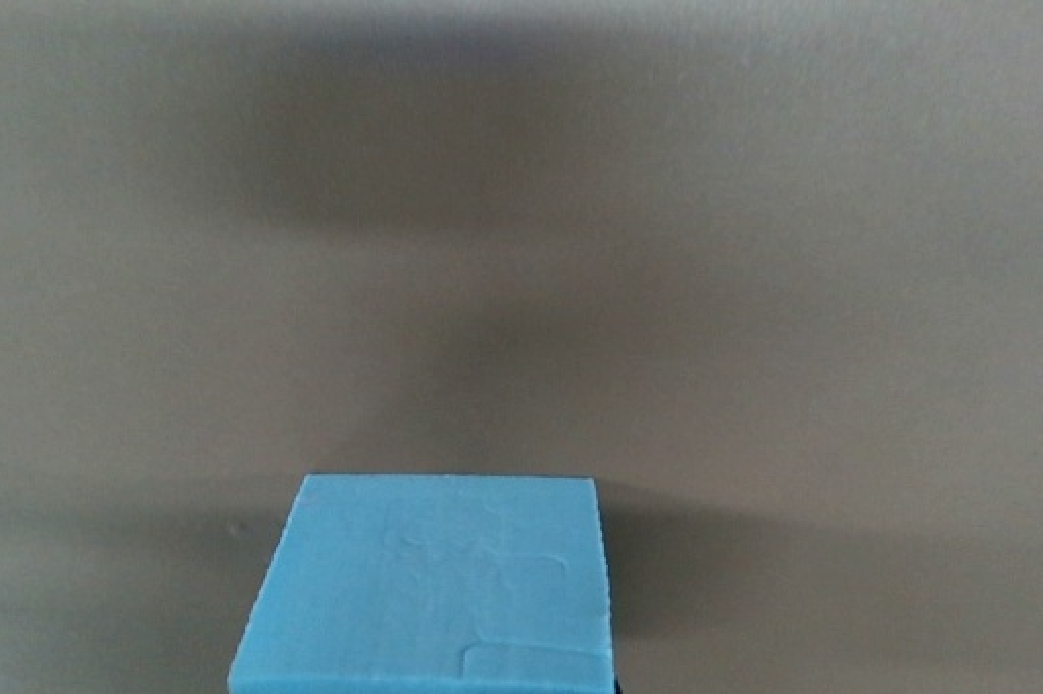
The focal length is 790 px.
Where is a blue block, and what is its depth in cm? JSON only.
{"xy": [421, 680], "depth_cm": 11.4}
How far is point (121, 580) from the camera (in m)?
0.187
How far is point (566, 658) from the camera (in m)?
0.118
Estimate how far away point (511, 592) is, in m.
0.130
